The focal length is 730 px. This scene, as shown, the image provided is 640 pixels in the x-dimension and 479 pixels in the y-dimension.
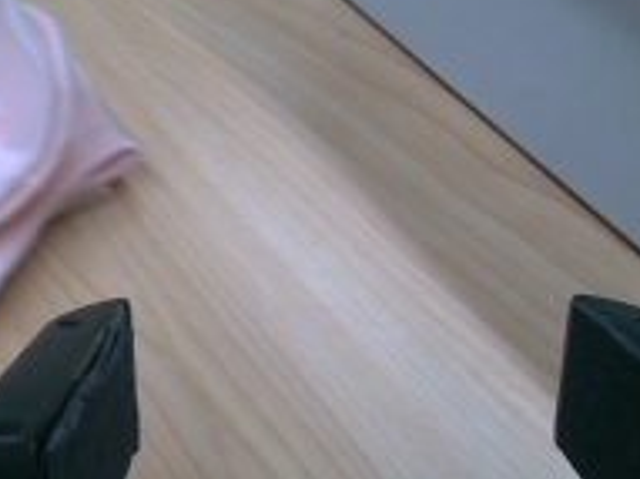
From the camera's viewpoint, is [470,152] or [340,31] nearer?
[470,152]

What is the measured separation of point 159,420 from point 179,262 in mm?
43

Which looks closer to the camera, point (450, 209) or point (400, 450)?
point (400, 450)

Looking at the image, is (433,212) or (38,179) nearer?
(38,179)

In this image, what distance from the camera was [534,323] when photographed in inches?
7.20

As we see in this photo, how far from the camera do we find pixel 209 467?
0.153 meters

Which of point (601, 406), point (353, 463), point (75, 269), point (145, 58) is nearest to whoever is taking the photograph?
point (601, 406)

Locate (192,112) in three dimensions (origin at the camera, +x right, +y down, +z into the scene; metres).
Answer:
(-0.038, -0.038, 0.219)

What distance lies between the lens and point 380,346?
17.5 cm

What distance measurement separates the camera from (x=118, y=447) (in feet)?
0.273

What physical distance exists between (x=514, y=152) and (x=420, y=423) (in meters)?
0.093

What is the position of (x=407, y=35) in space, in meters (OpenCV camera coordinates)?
(0.027, -0.065, 0.238)

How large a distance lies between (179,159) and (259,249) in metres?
0.039

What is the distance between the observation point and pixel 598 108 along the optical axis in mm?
188

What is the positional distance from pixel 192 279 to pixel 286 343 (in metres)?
0.030

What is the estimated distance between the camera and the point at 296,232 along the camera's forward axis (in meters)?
0.194

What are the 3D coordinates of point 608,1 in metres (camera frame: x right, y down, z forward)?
(0.065, -0.053, 0.171)

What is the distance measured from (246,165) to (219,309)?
1.91 inches

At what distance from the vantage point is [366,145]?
21.6cm

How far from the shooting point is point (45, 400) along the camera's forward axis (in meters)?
0.068

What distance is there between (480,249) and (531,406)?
1.80 inches

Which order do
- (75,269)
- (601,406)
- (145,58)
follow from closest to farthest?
(601,406), (75,269), (145,58)

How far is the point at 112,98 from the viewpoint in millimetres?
219
